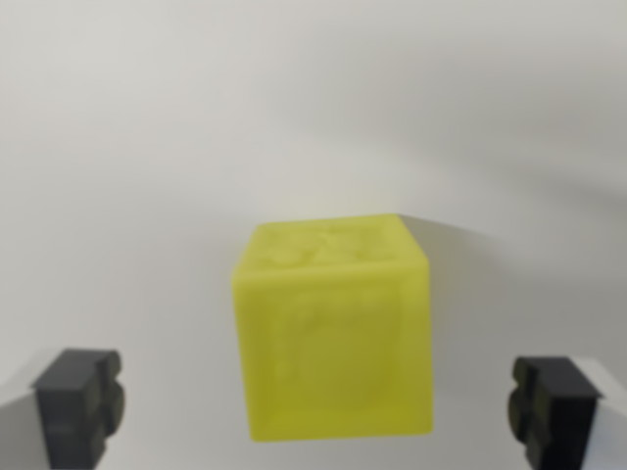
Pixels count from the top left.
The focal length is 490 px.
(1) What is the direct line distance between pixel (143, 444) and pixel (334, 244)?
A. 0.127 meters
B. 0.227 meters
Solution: A. 0.127 meters
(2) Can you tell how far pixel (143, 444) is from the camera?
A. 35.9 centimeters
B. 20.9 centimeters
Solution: B. 20.9 centimeters
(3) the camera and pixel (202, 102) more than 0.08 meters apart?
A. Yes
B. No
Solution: A. Yes
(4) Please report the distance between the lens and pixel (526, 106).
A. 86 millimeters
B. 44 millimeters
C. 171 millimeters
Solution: C. 171 millimeters
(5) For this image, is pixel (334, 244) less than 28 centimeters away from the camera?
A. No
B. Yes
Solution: B. Yes
